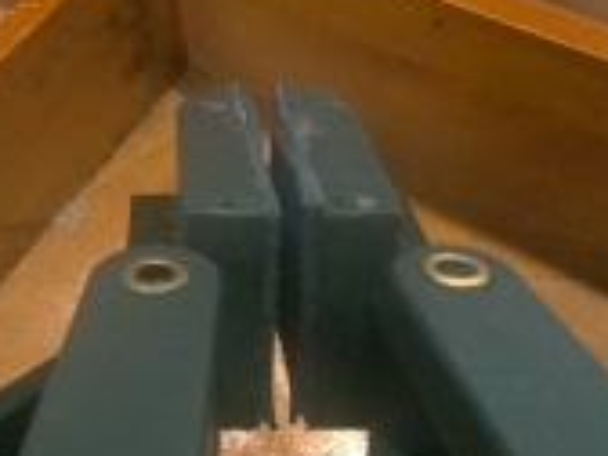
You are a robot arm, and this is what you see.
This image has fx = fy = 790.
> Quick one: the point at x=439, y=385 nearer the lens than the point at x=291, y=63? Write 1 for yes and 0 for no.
1
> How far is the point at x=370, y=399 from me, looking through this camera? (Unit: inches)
3.3 in
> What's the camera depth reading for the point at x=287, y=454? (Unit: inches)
5.8 in
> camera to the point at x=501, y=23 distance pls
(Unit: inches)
5.2 in
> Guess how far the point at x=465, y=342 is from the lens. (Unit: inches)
2.6 in
